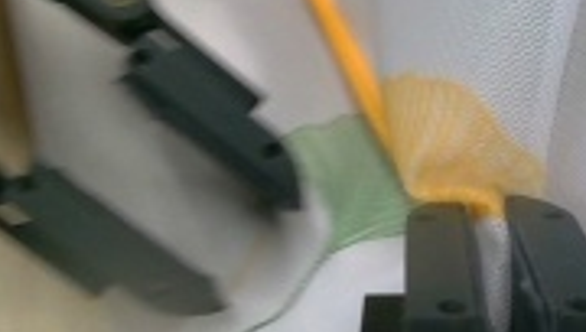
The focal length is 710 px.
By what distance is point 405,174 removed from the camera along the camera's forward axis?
0.443 feet

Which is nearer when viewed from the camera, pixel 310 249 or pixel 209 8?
pixel 310 249

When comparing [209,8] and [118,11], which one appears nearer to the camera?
[118,11]

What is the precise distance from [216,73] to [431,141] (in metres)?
0.045

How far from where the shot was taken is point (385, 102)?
0.147 m

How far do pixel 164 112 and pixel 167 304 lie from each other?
0.123 feet

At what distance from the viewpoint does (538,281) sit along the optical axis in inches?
2.99

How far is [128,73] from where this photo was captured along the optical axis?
142mm

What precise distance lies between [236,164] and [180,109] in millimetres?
15

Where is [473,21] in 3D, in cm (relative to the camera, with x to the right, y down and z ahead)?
(3.4, -2.7, 13.0)

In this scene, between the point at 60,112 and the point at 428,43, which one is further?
the point at 60,112

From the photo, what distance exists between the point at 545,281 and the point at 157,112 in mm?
92

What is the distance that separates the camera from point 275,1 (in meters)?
0.189

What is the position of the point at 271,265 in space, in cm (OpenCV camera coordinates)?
(-0.4, 2.1, 15.3)

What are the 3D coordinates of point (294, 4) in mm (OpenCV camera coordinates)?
(1, -41, 186)

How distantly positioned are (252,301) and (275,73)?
0.057 m

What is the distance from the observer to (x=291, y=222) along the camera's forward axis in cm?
15.6

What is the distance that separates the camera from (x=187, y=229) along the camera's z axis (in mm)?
168

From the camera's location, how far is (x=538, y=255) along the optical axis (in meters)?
0.082

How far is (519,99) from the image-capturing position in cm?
11.9
